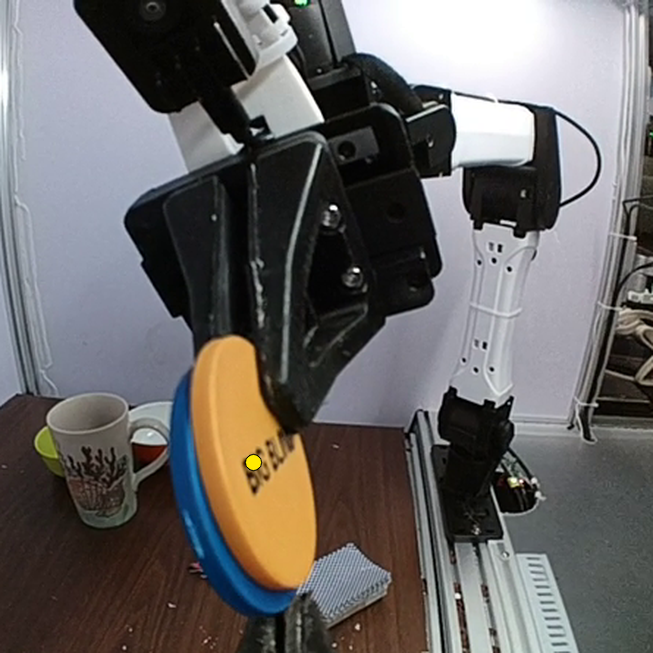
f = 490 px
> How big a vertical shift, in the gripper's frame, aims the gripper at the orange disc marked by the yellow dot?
3.9cm up
